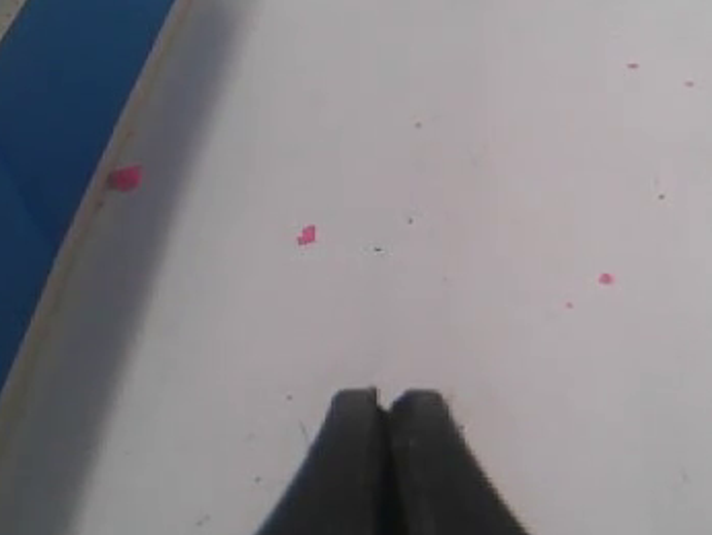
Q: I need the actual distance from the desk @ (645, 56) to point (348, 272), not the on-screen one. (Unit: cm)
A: Measured point to point, the desk @ (645, 56) and point (348, 272) are 14.3 cm apart.
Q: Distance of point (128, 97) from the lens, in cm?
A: The estimated depth of point (128, 97) from the camera is 39.9 cm.
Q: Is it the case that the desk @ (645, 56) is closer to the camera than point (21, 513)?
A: nope
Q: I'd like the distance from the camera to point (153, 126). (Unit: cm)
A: The estimated depth of point (153, 126) from the camera is 39.5 cm.
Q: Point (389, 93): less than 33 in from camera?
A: yep
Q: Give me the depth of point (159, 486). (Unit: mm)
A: Point (159, 486) lies at roughly 280 mm from the camera.
